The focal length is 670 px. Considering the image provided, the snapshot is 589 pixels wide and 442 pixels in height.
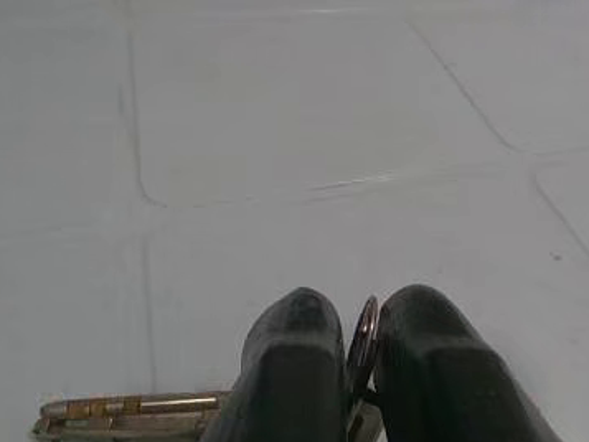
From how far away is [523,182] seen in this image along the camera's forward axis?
183mm

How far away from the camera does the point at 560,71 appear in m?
0.24

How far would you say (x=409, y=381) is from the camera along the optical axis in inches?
2.95

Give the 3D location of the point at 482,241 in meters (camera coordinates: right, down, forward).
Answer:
(0.045, 0.005, 0.160)

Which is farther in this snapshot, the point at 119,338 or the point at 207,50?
the point at 207,50

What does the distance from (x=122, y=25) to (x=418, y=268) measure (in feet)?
0.47

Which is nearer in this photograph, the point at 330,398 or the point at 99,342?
the point at 330,398

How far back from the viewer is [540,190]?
18.0cm

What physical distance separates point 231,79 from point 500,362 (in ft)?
0.51

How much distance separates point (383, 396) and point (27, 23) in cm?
19.5

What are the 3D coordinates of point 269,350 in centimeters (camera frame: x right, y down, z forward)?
(-0.3, 1.5, 7.9)

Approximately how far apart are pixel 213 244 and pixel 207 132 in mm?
48

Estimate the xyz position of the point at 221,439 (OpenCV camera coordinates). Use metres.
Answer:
(-0.008, 0.023, 0.068)

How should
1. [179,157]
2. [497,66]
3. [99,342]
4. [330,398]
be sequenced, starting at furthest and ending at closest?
[497,66]
[179,157]
[99,342]
[330,398]

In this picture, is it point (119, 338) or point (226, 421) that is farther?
point (119, 338)

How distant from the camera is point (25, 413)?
0.371ft

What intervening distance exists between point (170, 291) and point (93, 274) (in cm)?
1.7

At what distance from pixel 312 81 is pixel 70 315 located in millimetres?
119

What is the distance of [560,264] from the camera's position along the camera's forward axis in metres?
0.16

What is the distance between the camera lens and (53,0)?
246 mm

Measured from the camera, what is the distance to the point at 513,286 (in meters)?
0.15

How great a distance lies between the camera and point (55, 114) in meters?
0.18

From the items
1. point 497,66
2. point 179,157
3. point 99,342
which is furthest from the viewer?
point 497,66
